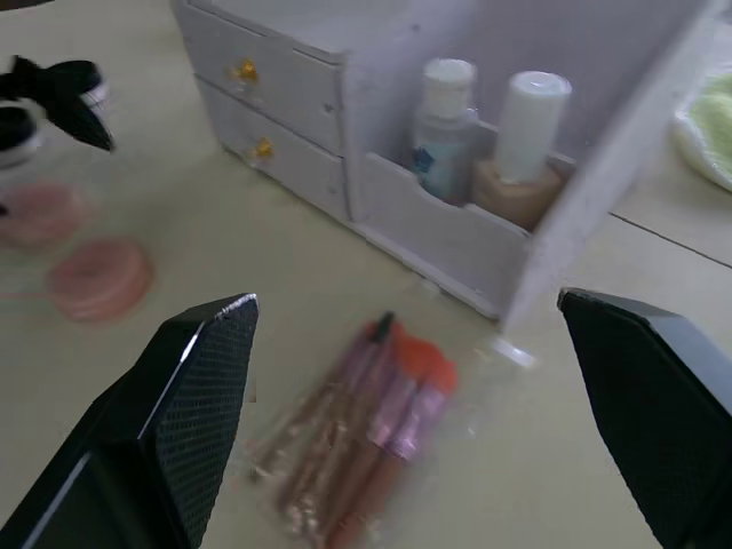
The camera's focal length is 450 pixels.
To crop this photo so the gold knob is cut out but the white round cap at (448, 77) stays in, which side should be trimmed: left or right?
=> left
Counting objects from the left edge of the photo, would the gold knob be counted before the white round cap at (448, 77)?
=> yes
